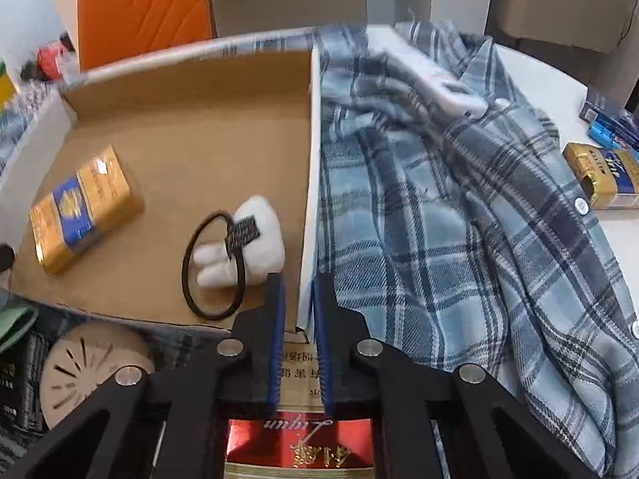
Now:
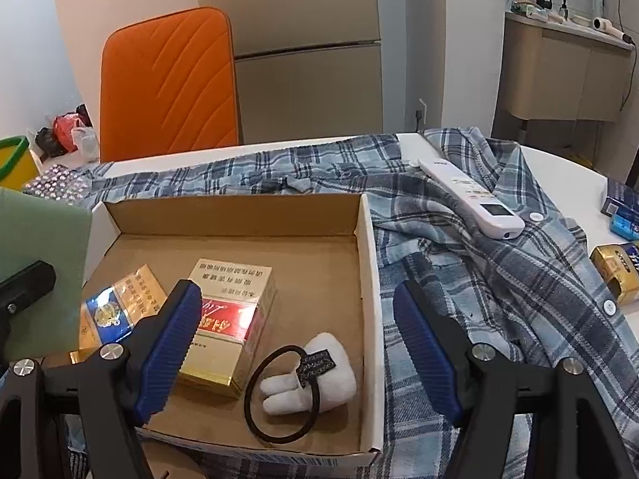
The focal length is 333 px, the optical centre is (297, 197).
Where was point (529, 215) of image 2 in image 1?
[495, 100]
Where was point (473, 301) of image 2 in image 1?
[428, 177]
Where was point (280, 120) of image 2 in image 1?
[261, 25]
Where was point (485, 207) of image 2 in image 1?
[446, 86]
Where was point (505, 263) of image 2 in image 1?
[462, 138]
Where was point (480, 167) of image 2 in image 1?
[449, 57]
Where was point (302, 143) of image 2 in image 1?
[270, 35]
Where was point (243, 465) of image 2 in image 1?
[185, 340]
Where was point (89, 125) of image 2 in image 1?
[71, 50]
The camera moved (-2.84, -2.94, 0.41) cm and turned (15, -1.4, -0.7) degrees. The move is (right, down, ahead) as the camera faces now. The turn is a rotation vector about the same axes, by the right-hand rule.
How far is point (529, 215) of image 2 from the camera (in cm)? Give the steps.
Same point in image 1: (495, 100)
Lens distortion: too large to triangulate
Depth ≈ 22.0 cm
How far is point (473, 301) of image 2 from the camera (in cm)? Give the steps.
Same point in image 1: (428, 177)
Lens distortion: too large to triangulate
Depth ≈ 19.2 cm
